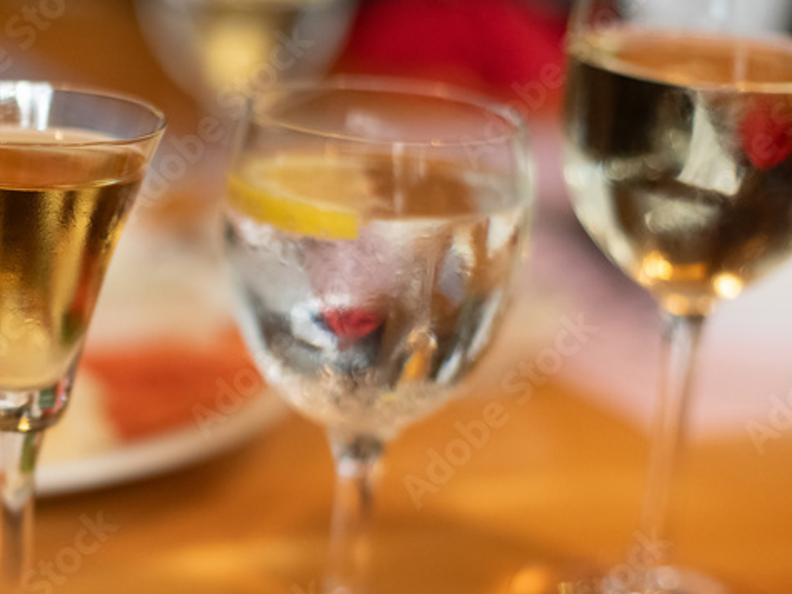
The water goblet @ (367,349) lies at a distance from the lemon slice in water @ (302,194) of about 4.2 cm.
